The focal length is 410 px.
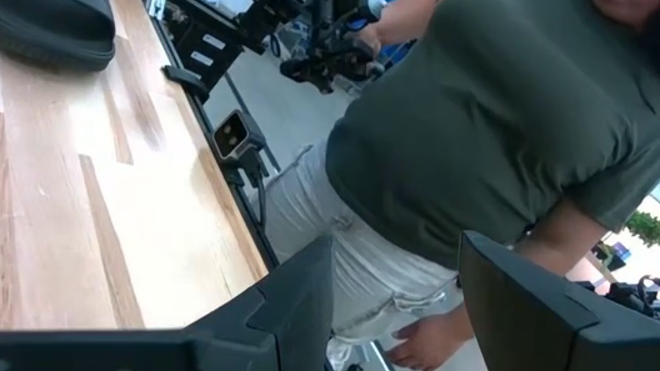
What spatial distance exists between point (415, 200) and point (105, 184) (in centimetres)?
34.8

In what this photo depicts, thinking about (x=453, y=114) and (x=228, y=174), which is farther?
(x=453, y=114)

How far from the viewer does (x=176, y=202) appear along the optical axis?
13.25 inches

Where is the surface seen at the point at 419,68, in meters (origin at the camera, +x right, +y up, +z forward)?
(0.121, 0.158, 0.536)

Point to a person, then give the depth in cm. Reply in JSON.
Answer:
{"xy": [503, 139], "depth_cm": 48.6}

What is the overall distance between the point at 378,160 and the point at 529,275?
46.1cm

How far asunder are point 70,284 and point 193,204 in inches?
5.00

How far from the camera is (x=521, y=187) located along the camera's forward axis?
493 mm

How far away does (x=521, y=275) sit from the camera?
0.076m

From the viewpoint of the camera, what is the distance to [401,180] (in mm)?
520

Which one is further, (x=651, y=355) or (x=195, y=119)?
(x=195, y=119)

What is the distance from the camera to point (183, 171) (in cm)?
37.0

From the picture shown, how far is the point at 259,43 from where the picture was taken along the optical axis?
0.818m

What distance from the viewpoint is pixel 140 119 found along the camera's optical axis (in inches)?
15.07

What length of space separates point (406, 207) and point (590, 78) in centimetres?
27.2

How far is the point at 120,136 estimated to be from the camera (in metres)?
0.346

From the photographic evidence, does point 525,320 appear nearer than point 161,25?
Yes

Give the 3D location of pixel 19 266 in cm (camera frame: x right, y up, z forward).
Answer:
(-16.0, -4.2, 21.9)
